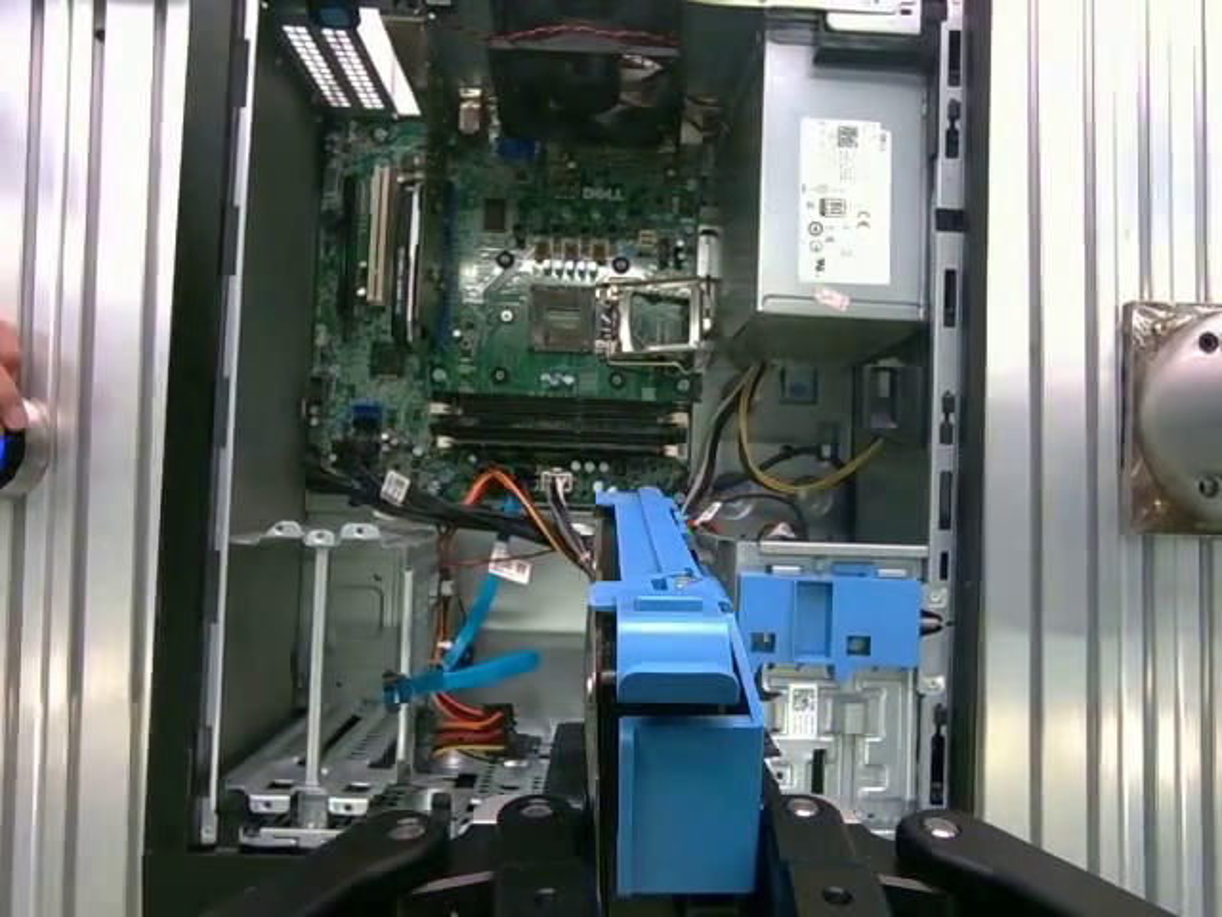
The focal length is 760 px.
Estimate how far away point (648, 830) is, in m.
0.11
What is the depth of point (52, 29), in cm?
50.6
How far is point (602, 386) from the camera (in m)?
0.49
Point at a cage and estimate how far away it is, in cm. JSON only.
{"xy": [841, 660], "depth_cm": 33.2}
